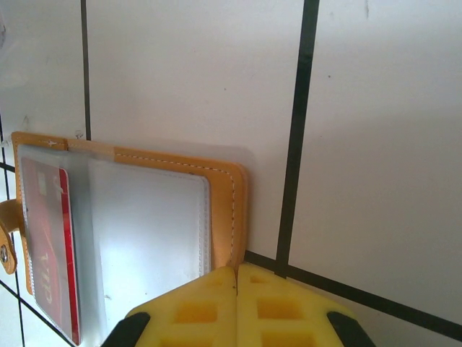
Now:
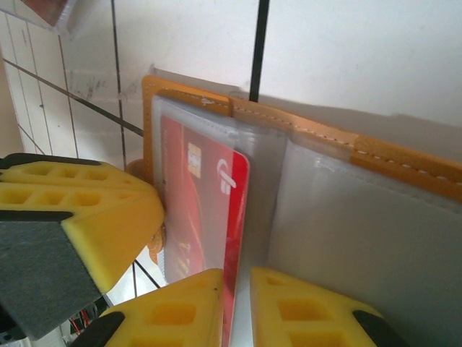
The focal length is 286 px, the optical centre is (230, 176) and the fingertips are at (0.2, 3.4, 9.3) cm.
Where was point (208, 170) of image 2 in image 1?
[49, 187]
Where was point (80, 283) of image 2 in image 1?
out of view
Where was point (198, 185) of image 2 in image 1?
[45, 201]
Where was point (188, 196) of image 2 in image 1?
[41, 214]
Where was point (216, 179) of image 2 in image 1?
[54, 191]
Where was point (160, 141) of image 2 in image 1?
[22, 177]
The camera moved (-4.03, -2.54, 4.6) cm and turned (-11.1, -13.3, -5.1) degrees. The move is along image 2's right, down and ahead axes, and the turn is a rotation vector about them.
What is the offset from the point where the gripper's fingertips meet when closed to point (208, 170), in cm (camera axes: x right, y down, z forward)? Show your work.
Match in image 1: (49, 187)
Lens distortion: small
Corrected for the turn = (49, 187) rotated by (11.1, 13.3, 5.1) degrees = (132, 121)
Parallax in x = 132 - 208 = -76 px
Pixels from centre = 132 - 230 = -98 px
Depth = (focal length × move right - pixels from centre × move ahead) / parallax = (286 × (-4.03) - (-98) × 4.6) / (-76) = (-1152.58 - (-450.8)) / (-76) = -701.78 / (-76) = 9.2 cm
Right of the camera = (x - centre x) × depth / focal length = (208 - 230) × 9.2 / 286 = -0.7 cm
Down from the camera = (y - centre y) × depth / focal length = (170 - 176) × 9.2 / 286 = -0.2 cm
Offset = (right, down, depth) - fingertips = (-0.7, -0.2, 9.2) - (0.2, 3.4, 9.3) = (-0.9, -3.6, -0.1) cm
Between the fingers? no
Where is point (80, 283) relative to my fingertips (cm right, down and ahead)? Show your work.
Match in image 1: out of view, so can't triangulate
Estimated depth ≈ 10.3 cm
Right of the camera = (x - centre x) × depth / focal length = (80 - 230) × 10.3 / 286 = -5.4 cm
Down from the camera = (y - centre y) × depth / focal length = (283 - 176) × 10.3 / 286 = 3.9 cm
Offset = (right, down, depth) - fingertips = (-5.4, 3.9, 10.3) - (0.2, 3.4, 9.3) = (-5.6, 0.5, 1.0) cm
Between the fingers? no
